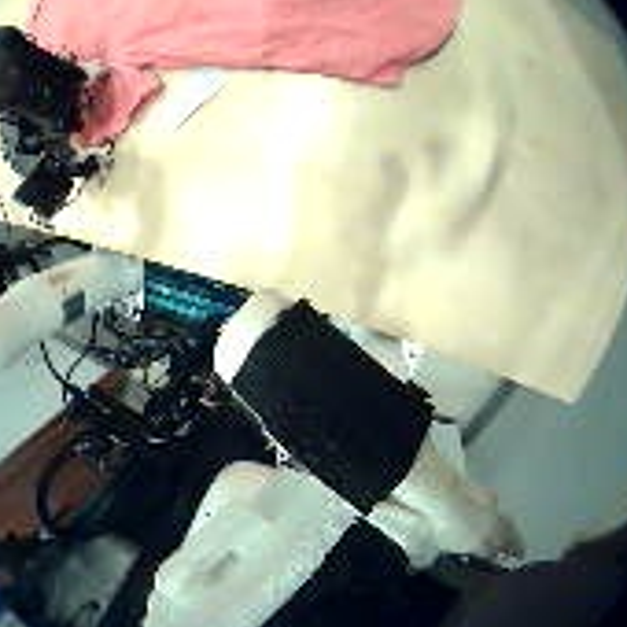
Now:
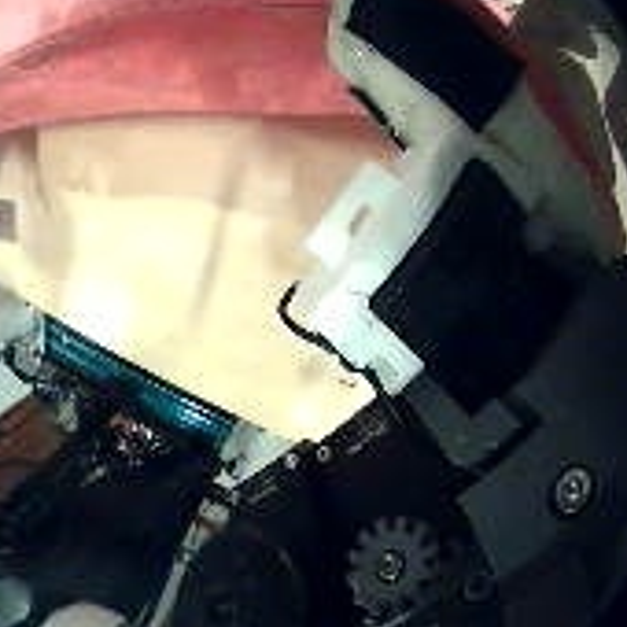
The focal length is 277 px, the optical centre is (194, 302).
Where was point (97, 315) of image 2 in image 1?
[209, 252]
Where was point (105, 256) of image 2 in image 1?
[216, 202]
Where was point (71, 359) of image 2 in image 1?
[170, 309]
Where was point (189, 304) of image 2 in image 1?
[289, 227]
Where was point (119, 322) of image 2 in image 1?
[230, 254]
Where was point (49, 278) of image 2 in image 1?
[162, 230]
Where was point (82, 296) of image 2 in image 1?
[195, 239]
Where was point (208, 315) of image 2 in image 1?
[304, 233]
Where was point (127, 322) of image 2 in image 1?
[236, 252]
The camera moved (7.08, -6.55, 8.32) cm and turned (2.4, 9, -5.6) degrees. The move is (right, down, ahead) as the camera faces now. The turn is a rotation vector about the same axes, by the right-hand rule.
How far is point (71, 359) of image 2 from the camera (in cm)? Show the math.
Same point in image 1: (170, 309)
Lens distortion: too large to triangulate
Depth ≈ 42.0 cm
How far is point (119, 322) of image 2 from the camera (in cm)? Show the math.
Same point in image 1: (230, 254)
Lens distortion: small
With the camera's turn undone = (230, 254) rotated by (-2.4, -9, 5.6) degrees = (190, 268)
Parallax in x = 190 - 119 = 71 px
Pixels from centre = 190 - 194 = -4 px
Depth = (focal length · move right - pixels from centre · move ahead) / parallax = (277 · 7.08 - (-4) · 8.32) / 71 = (1961.16 - (-33.28)) / 71 = 1994.44 / 71 = 28.1 cm
